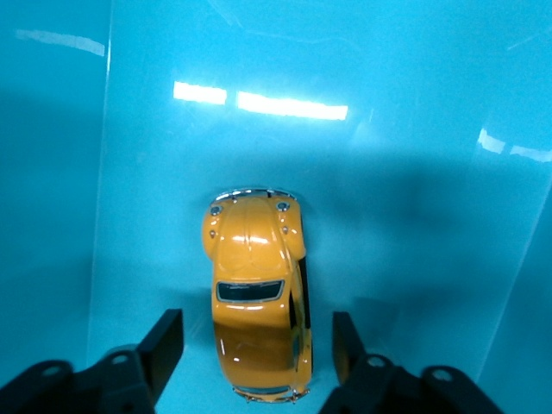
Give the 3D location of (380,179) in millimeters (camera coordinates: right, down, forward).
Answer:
(50, -15, 164)

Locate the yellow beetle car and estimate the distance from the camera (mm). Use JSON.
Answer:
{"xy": [257, 310], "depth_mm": 141}

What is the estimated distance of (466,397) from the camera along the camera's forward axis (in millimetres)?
94

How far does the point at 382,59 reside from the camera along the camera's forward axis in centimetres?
15.3

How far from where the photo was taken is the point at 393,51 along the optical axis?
0.15 meters

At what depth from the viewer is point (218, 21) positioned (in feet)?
0.52

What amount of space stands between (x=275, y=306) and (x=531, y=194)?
12.9 centimetres

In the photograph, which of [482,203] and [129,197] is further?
[129,197]

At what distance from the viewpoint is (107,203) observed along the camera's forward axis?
0.597 ft

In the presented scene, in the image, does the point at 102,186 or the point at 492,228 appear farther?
the point at 102,186

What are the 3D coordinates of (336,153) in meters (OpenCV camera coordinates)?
(0.028, -0.028, 0.164)

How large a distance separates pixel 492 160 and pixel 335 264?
0.292 ft

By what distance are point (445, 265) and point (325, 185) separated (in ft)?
0.24

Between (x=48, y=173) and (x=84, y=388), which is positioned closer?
(x=84, y=388)

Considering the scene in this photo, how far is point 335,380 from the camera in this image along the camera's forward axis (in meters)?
0.19

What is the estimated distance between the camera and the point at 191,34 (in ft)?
0.53

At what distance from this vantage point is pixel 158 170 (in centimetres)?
17.6

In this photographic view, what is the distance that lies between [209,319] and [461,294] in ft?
0.44
